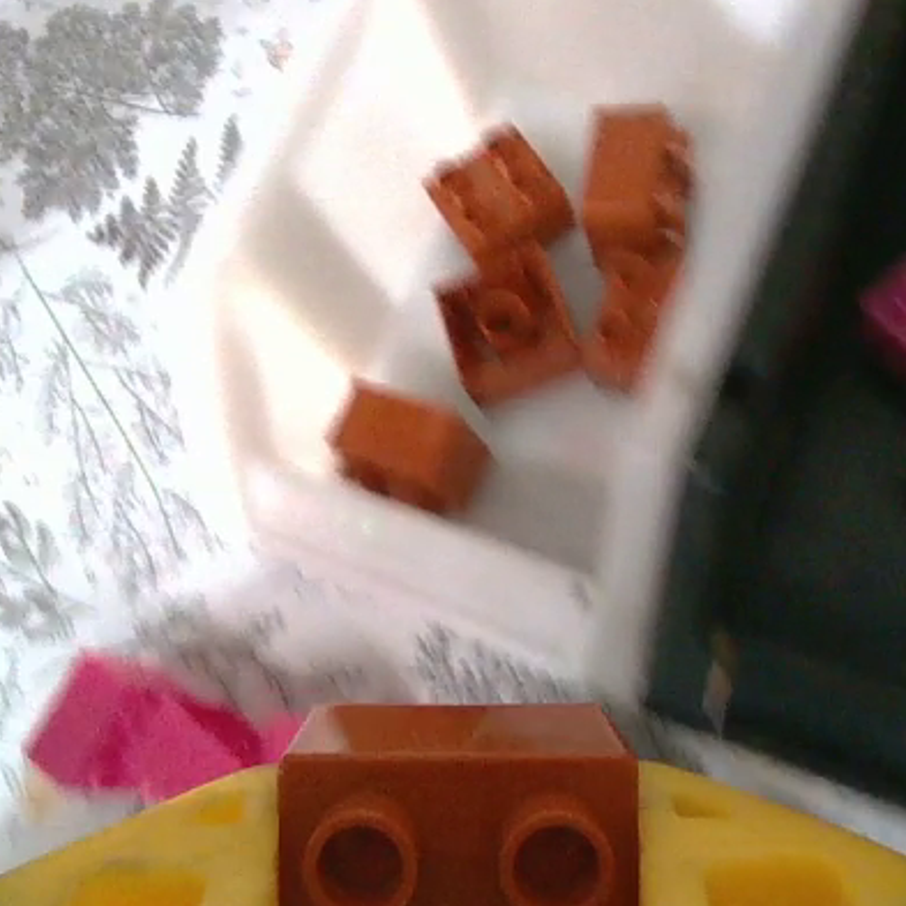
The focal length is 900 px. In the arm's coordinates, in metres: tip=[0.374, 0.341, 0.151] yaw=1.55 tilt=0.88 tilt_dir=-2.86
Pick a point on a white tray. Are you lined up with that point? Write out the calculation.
White tray: pixel (390, 176)
Spot straight below the gripper: (453, 814)
Error right in the picture ≈ -0.048 m
Error up in the picture ≈ 0.171 m
Picture right, in the arm's axes = (cos(yaw), sin(yaw)) = (cos(1.55), sin(1.55)) = (0.021, 1.000)
Picture up, in the arm's axes = (-sin(yaw), cos(yaw)) = (-1.000, 0.021)
Move = error right · picture right + error up · picture up = -0.048 · (0.021, 1.000) + 0.171 · (-1.000, 0.021) = (-0.172, -0.044) m
New position = tip + move = (0.374, 0.341) + (-0.172, -0.044) = (0.202, 0.297) m
Length of the move = √((-0.172)² + (-0.044)²) = 0.178 m
Lined up (within 0.02 m)? 0.178 ≥ 0.02, so no
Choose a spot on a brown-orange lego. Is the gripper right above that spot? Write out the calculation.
Brown-orange lego: pixel (459, 854)
Spot straight below the gripper: (453, 814)
Error right in the picture ≈ 0.007 m
Error up in the picture ≈ -0.004 m
Picture right, in the arm's axes = (cos(yaw), sin(yaw)) = (cos(1.55), sin(1.55)) = (0.021, 1.000)
Picture up, in the arm's axes = (-sin(yaw), cos(yaw)) = (-1.000, 0.021)
Move = error right · picture right + error up · picture up = 0.007 · (0.021, 1.000) + (-0.004) · (-1.000, 0.021) = (0.004, 0.007) m
New position = tip + move = (0.374, 0.341) + (0.004, 0.007) = (0.378, 0.348) m
Length of the move = √(0.004² + 0.007²) = 0.008 m
Lined up (within 0.02 m)? 0.008 < 0.02, so yes
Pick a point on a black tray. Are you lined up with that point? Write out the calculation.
Black tray: pixel (854, 522)
Spot straight below the gripper: (453, 814)
Error right in the picture ≈ 0.058 m
Error up in the picture ≈ 0.065 m
Picture right, in the arm's axes = (cos(yaw), sin(yaw)) = (cos(1.55), sin(1.55)) = (0.021, 1.000)
Picture up, in the arm's axes = (-sin(yaw), cos(yaw)) = (-1.000, 0.021)
Move = error right · picture right + error up · picture up = 0.058 · (0.021, 1.000) + 0.065 · (-1.000, 0.021) = (-0.064, 0.059) m
New position = tip + move = (0.374, 0.341) + (-0.064, 0.059) = (0.310, 0.400) m
Length of the move = √((-0.064)² + 0.059²) = 0.087 m
Lined up (within 0.02 m)? 0.087 ≥ 0.02, so no
